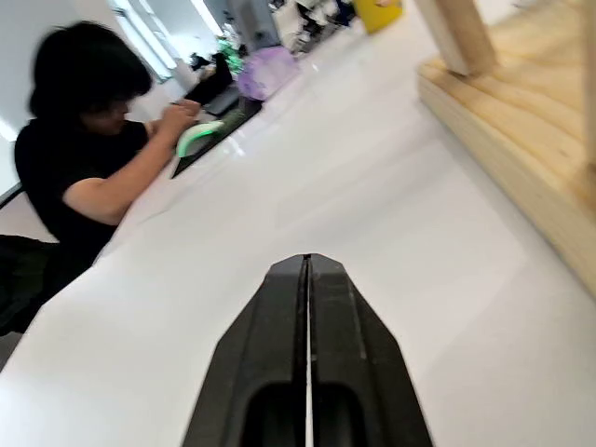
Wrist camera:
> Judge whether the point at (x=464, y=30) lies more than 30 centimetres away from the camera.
No.
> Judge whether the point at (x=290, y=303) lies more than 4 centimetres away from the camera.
Yes.
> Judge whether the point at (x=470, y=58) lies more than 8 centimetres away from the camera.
Yes.
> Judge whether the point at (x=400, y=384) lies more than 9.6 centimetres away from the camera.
No.
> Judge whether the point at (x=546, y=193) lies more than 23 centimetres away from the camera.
No.
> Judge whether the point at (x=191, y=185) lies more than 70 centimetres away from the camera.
No.
